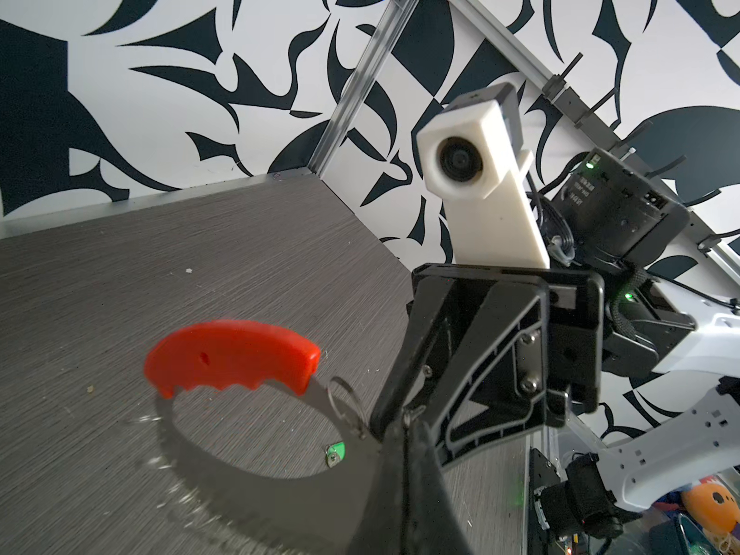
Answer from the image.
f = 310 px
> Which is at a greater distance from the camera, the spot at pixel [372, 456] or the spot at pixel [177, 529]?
The spot at pixel [372, 456] is more distant.
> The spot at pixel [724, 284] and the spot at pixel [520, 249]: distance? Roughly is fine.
That's roughly 0.70 m.
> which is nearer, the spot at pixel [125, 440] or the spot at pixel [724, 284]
Going with the spot at pixel [125, 440].
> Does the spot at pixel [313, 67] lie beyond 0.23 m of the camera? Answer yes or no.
yes
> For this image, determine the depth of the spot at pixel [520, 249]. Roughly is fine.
I'd estimate 0.14 m.
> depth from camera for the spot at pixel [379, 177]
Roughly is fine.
Around 0.76 m.
